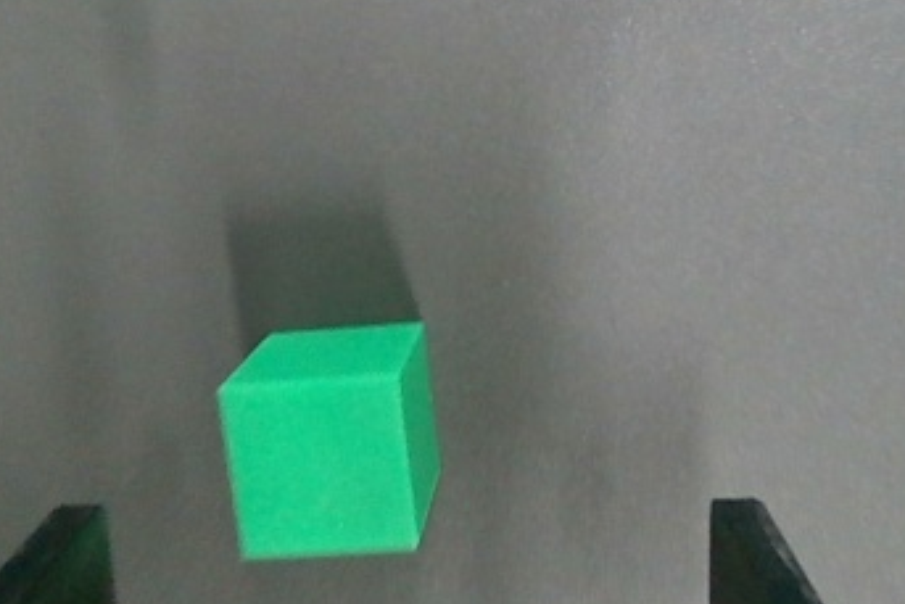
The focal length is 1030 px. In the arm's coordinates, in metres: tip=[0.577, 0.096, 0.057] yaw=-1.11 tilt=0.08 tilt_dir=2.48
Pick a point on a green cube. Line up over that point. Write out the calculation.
Green cube: pixel (325, 410)
Spot straight below the gripper: (440, 469)
Gap right in the picture ≈ -0.019 m
Gap up in the picture ≈ 0.017 m
Picture right, in the arm's axes = (cos(yaw), sin(yaw)) = (cos(-1.11), sin(-1.11)) = (0.445, -0.896)
Picture up, in the arm's axes = (-sin(yaw), cos(yaw)) = (0.896, 0.445)
Move = gap right × picture right + gap up × picture up = -0.019 × (0.445, -0.896) + 0.017 × (0.896, 0.445) = (0.007, 0.025) m
New position = tip + move = (0.577, 0.096) + (0.007, 0.025) = (0.584, 0.121) m
Distance to move = √(0.007² + 0.025²) = 0.026 m
Lined up before the move (within 0.02 m)? 0.026 ≥ 0.02, so no
